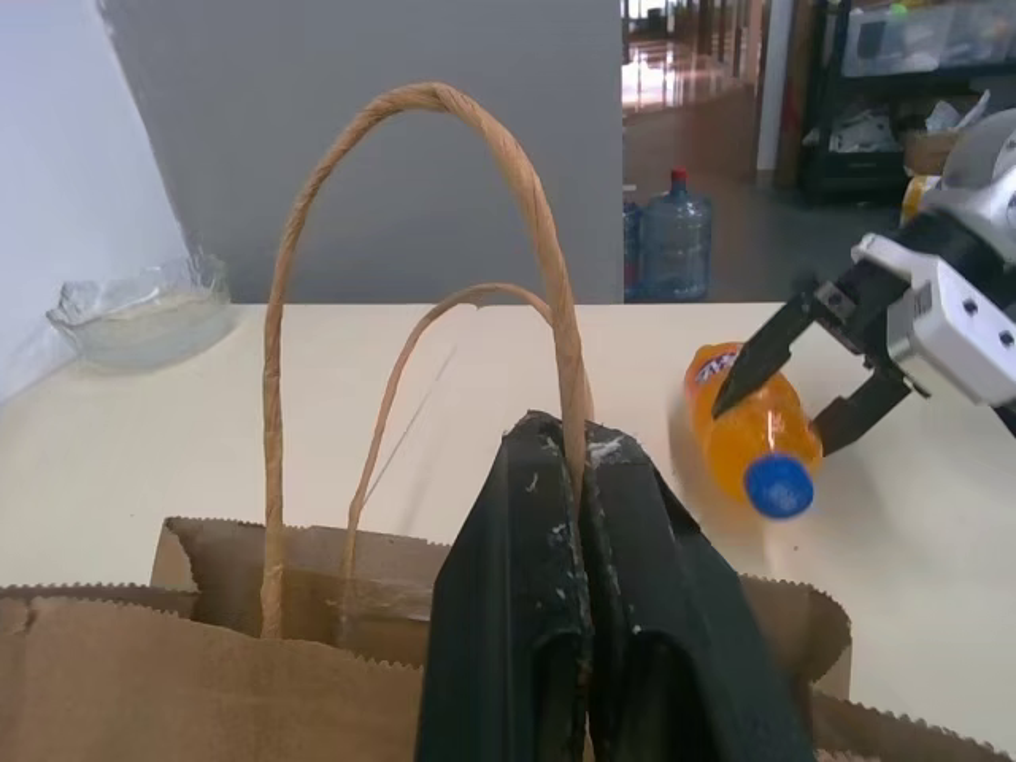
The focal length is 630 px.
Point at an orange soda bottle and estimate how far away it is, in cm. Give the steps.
Location: (759, 448)
Edges: (703, 454), (800, 405)
Apparent size = √((800 - 703)² + (454 - 405)²) = 109 px
Physical size ≈ 5.4 cm
Distance from the camera = focal length × physical size / apparent size = 630 × 5.4 / 109 = 31.2 cm
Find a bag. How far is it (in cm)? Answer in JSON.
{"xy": [234, 678], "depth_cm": 11.6}
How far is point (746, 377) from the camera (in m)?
0.311
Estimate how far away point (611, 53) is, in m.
0.627
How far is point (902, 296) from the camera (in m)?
0.260
